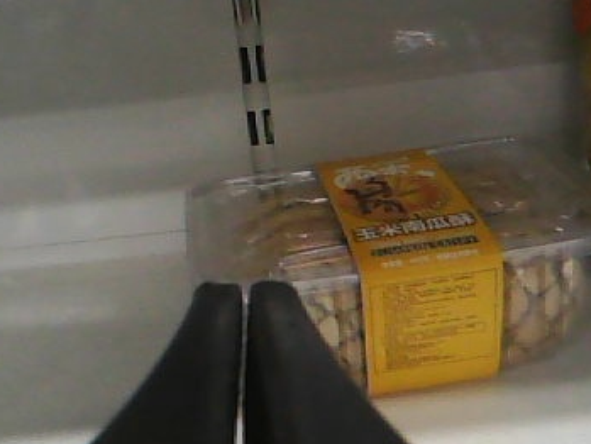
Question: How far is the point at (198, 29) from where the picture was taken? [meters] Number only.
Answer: 0.59

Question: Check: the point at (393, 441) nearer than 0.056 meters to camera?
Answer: no

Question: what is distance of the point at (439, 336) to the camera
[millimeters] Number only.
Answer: 452

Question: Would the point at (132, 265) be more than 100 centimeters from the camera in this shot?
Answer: no

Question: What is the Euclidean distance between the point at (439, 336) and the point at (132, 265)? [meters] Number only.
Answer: 0.28

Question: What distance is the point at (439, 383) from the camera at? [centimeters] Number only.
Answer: 48

